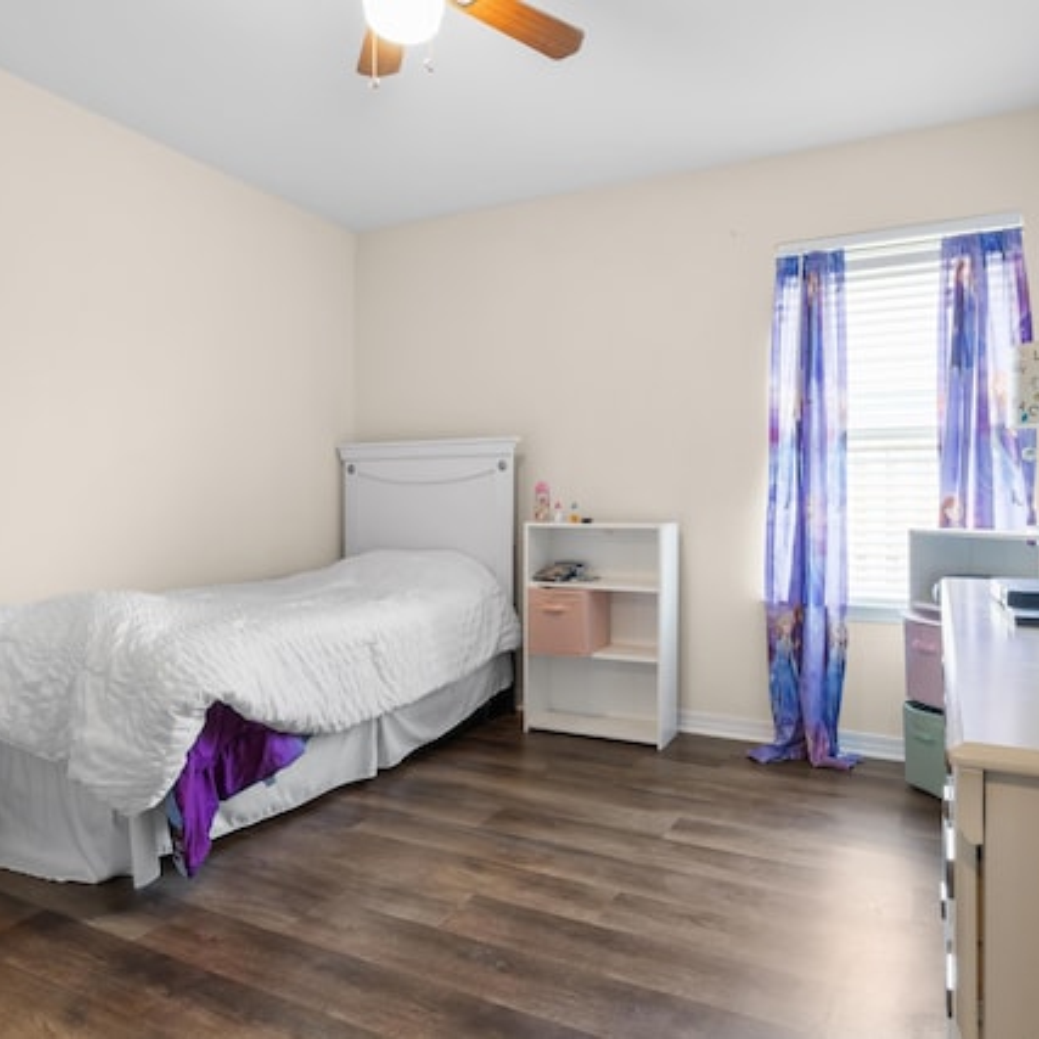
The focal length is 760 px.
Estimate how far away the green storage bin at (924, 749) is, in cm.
280.5
